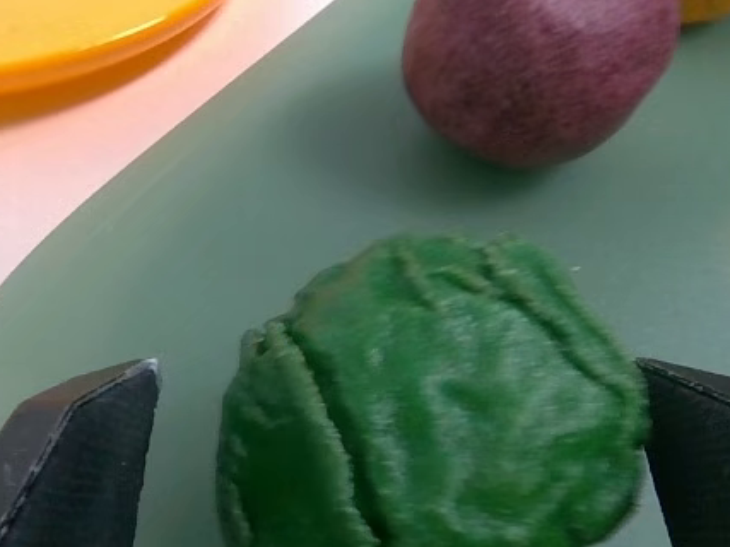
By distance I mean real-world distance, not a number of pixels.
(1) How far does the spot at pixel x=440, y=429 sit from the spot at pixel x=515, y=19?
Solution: 99 mm
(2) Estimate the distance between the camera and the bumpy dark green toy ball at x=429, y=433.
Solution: 80 mm
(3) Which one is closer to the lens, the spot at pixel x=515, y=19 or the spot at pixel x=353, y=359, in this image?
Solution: The spot at pixel x=353, y=359
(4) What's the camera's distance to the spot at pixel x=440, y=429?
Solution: 80 mm
